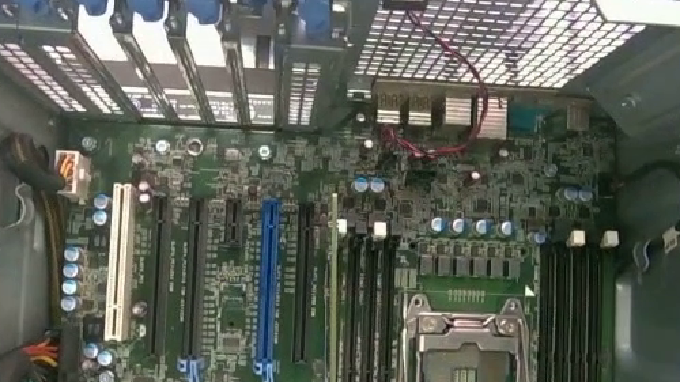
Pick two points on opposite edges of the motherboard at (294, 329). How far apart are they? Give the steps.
Physical size: about 30.4 cm
Endpoints: (80, 328), (611, 331)
Size in the image = sqrt((611 - 80)^2 + (331 - 328)^2) = 531 px
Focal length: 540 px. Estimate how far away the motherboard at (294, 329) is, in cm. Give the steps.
Distance = focal length * physical size / size in the image = 540 * 30.4 / 531 = 30.9 cm
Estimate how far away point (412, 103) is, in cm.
29.5
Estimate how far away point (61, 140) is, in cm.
30.1
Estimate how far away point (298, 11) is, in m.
0.195
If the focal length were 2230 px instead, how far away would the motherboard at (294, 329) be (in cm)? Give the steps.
Distance = focal length * physical size / size in the image = 2230 * 30.4 / 531 = 127.7 cm
